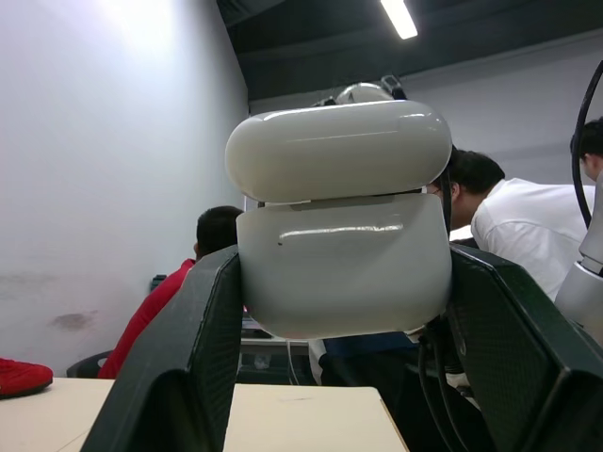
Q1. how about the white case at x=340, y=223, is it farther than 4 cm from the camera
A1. yes

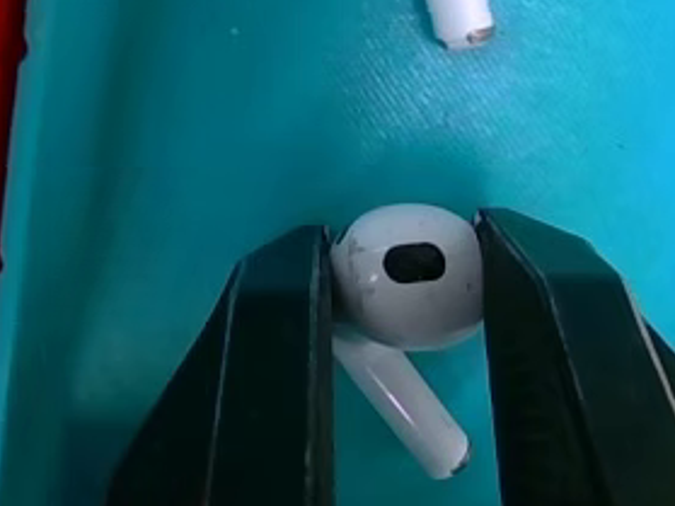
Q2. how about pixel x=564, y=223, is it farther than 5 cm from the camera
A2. yes

